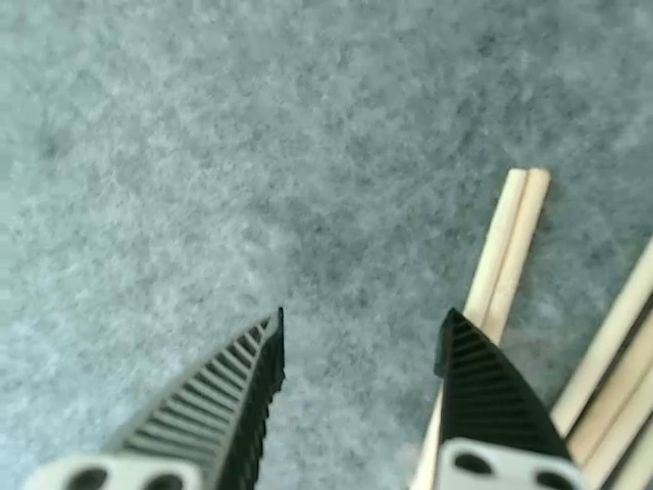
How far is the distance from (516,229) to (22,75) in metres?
0.185

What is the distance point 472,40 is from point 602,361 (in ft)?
0.326

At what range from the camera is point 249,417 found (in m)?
0.096

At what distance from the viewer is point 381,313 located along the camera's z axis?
15.0 centimetres

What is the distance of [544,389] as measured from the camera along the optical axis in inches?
5.58

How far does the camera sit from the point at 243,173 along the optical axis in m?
0.157

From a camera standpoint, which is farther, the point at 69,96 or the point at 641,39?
the point at 69,96

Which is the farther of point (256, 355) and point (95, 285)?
point (95, 285)

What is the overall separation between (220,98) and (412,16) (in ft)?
0.220

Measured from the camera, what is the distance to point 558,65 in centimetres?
13.1

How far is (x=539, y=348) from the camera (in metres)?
0.141

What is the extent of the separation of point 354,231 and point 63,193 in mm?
112

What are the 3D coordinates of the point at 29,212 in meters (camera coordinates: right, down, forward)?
(-0.115, -0.014, 0.179)

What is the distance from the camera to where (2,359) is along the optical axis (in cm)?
18.3

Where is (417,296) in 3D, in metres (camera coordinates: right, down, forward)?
(0.029, 0.015, 0.147)

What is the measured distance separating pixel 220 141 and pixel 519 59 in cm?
9.7

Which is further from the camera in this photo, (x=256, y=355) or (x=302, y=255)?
(x=302, y=255)

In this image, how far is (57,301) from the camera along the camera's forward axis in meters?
0.178

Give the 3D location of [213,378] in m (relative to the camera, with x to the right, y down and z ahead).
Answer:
(-0.024, 0.028, 0.100)

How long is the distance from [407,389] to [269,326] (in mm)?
55

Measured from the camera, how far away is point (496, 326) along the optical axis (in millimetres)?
139
